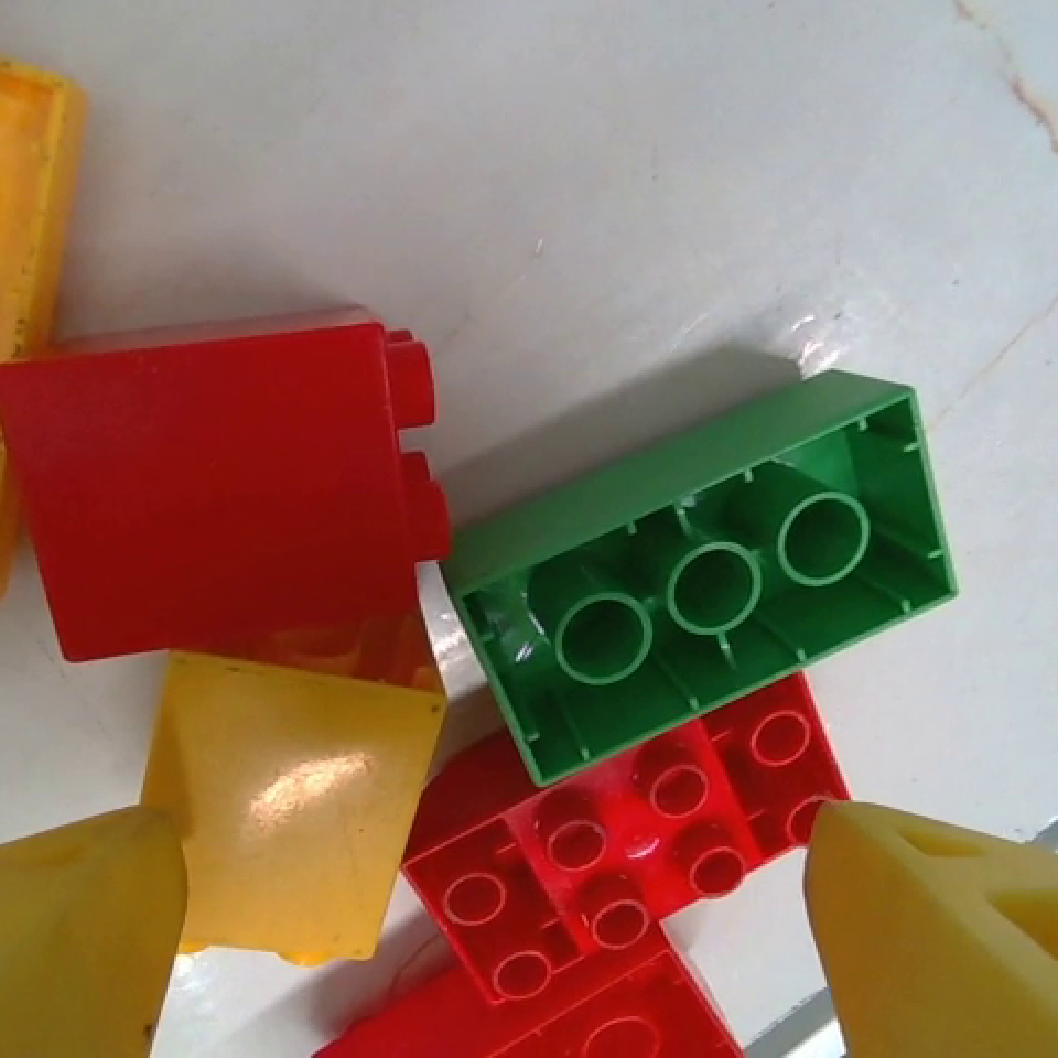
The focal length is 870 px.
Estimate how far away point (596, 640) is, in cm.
11.6
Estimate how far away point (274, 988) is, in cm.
14.6
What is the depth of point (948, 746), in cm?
15.7
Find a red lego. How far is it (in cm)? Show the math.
Location: (225, 494)
Edge pixels: (26, 512), (426, 462)
Span in pixels = √((426 - 26)² + (512 - 462)²) = 403 px
Physical span ≈ 4.2 cm
Distance = focal length × physical span / span in pixels = 870 × 4.2 / 403 = 9.1 cm
